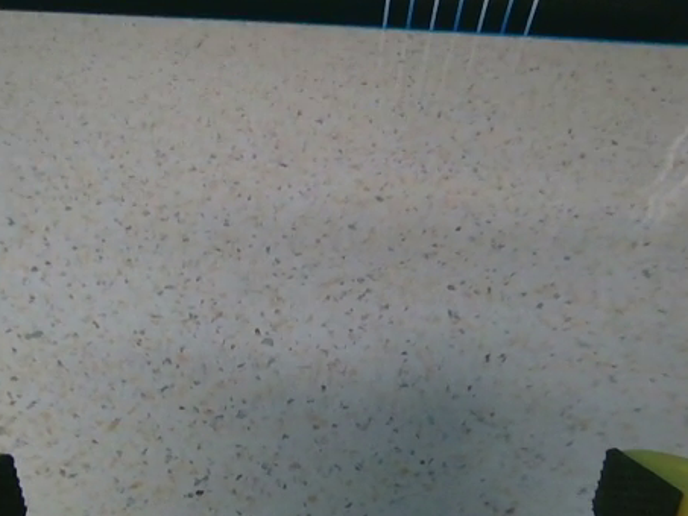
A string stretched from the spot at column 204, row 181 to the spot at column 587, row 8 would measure 33 cm.
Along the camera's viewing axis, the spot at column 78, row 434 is 22 cm out.
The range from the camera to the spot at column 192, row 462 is 22 cm.
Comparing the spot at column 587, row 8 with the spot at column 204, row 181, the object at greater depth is the spot at column 587, row 8.
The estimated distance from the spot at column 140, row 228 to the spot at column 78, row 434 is 11 cm.
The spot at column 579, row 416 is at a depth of 24 cm.
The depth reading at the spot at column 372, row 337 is 26 cm.
